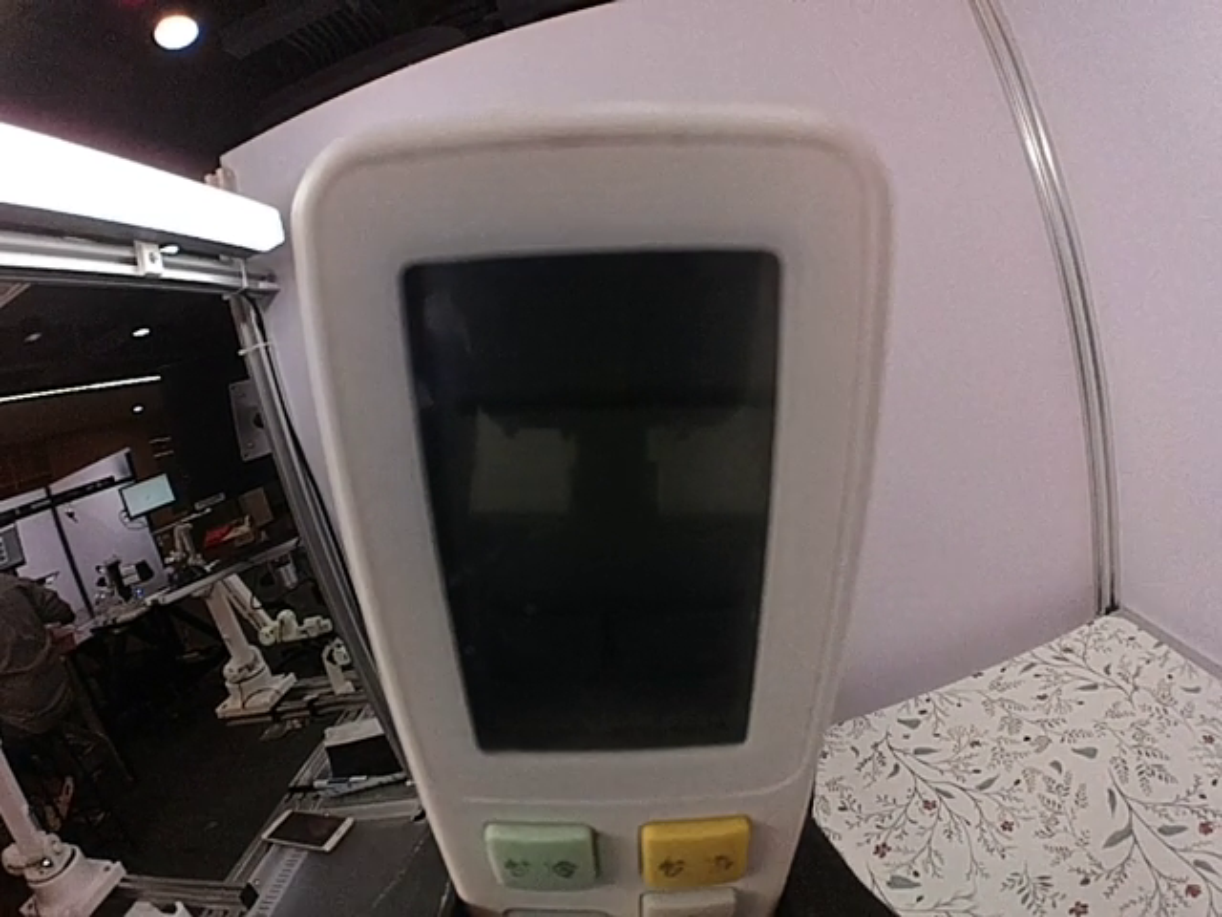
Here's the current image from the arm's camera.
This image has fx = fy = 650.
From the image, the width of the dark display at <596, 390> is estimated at 2.4 cm.
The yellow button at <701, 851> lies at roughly 5.4 cm from the camera.
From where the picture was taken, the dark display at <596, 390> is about 4.3 cm away.
